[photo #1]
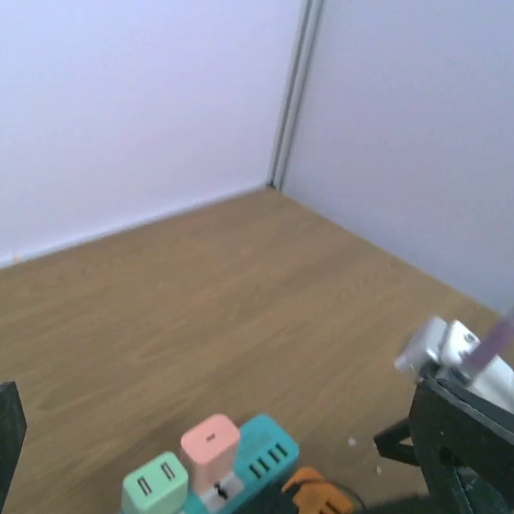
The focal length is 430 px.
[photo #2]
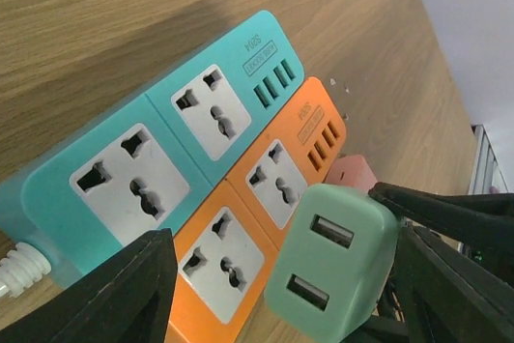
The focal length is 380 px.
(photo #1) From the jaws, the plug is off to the left as seen in the photo.
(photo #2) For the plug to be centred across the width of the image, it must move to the left.
